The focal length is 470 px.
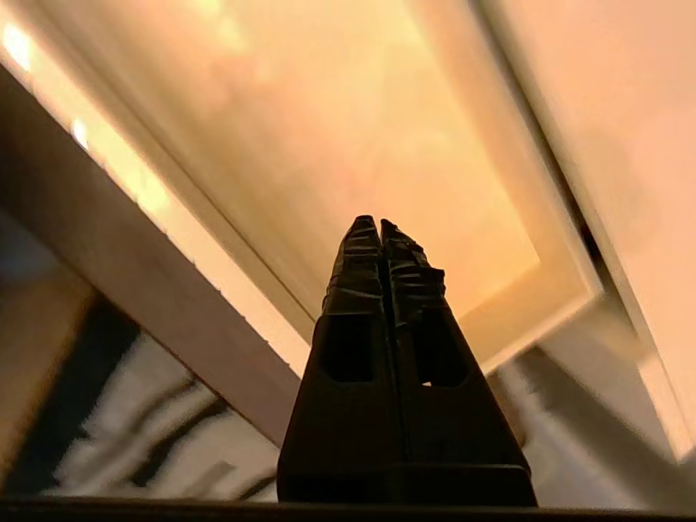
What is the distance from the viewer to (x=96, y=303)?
2.142 ft

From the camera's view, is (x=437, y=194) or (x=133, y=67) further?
(x=437, y=194)

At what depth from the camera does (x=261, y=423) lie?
2.604ft

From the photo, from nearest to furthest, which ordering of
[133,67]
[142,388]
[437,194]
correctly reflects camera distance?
[133,67], [437,194], [142,388]

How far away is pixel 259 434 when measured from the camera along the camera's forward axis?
0.797 meters

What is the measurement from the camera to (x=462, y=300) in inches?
17.21

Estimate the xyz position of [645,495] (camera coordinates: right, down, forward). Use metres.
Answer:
(0.385, 0.304, 0.608)

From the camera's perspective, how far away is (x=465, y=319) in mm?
441

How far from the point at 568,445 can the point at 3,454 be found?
864 mm

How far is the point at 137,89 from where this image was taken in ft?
1.005

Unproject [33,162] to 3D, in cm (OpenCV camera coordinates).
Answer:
(-39.7, -12.5, 57.2)

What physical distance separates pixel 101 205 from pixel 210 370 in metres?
0.300

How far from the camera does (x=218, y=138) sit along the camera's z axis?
0.333m

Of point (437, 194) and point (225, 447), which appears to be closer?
point (437, 194)

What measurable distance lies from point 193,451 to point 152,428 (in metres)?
0.082

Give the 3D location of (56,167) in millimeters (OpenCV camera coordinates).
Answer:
(-374, -119, 581)

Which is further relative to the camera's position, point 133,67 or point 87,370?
point 87,370

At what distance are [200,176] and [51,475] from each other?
679 mm

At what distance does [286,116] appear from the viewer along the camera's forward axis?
1.112 ft

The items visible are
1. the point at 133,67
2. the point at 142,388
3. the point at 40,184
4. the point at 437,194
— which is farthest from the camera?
the point at 142,388

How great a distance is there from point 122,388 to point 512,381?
0.649 meters

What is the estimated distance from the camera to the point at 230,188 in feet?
1.140

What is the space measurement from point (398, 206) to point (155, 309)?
454 millimetres
